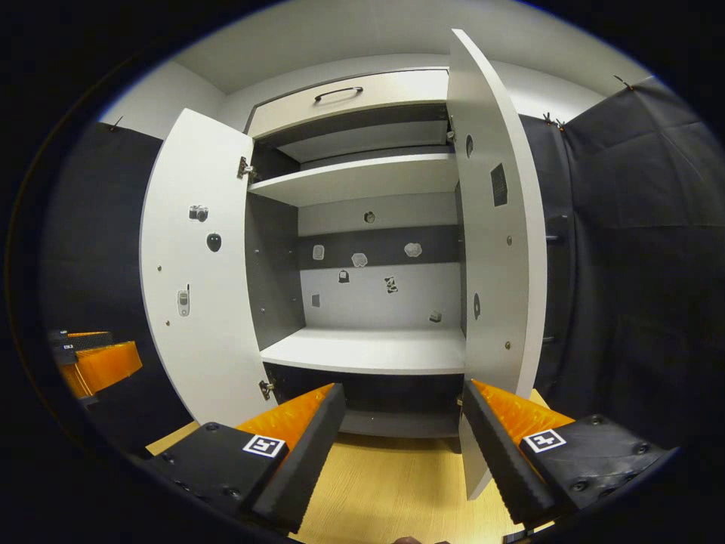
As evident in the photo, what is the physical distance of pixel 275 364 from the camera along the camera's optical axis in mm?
590

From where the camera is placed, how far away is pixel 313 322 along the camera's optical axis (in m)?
0.772

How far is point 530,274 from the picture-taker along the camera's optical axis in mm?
128

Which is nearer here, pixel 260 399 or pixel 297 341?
pixel 260 399

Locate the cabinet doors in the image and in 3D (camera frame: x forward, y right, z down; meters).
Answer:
(500, 227), at (0.182, 0.119, -0.046)

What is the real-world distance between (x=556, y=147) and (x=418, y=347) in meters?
1.097

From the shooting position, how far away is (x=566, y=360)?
66.1 cm

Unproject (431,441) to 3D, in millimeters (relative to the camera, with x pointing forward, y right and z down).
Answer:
(490, 167, 532)

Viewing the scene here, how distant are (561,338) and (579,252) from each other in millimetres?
405

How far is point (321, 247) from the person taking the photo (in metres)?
0.737

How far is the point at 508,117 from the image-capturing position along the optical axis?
121 millimetres

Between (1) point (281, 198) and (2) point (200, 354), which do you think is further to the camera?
(1) point (281, 198)

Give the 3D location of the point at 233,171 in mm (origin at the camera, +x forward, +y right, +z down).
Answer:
(457, -307, -258)

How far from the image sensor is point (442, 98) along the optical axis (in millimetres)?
340

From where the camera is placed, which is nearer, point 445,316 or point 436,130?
point 436,130

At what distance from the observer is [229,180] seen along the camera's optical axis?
0.453 metres

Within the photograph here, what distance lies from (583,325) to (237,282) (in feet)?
3.742

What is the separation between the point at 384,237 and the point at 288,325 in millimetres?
407
